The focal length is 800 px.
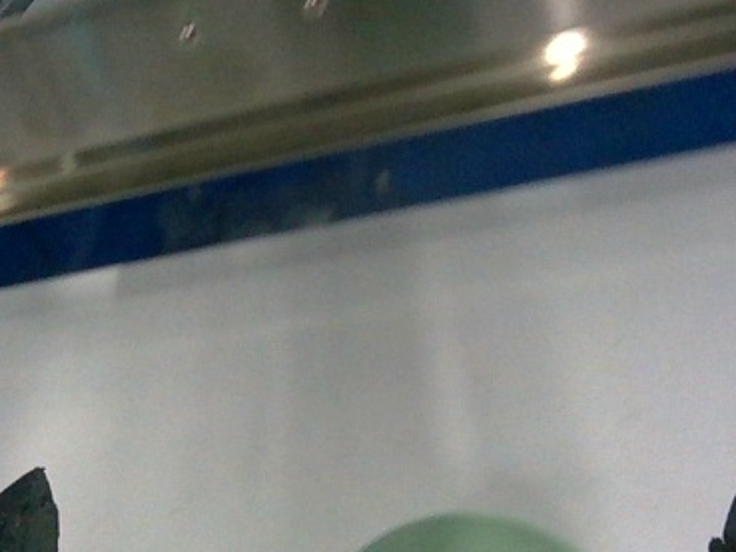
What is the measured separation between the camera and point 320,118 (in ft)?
1.253

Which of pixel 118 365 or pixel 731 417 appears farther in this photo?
pixel 118 365

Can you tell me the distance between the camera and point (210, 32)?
1.144 ft

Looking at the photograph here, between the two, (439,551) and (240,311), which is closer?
(439,551)

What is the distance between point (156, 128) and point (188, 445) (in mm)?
160

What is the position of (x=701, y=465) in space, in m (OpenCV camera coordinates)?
(0.141, 0.081, 0.344)

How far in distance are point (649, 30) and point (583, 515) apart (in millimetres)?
210

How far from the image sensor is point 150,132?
38.2 centimetres

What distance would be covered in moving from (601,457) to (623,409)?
27 millimetres

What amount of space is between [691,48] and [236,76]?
20.0cm

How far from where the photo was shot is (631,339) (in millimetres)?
393

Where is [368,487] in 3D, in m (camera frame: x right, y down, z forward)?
(0.000, 0.099, 0.368)

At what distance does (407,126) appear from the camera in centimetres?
38.5

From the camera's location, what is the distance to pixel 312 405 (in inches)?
15.91

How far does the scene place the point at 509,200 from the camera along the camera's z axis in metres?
0.469

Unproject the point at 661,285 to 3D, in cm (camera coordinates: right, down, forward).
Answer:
(14.7, 0.5, 41.0)

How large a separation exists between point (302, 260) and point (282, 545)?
17.8cm

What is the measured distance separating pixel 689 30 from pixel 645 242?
114 mm

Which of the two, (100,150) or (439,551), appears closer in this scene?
(439,551)

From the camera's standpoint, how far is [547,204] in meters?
0.462

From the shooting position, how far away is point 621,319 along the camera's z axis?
0.401 m
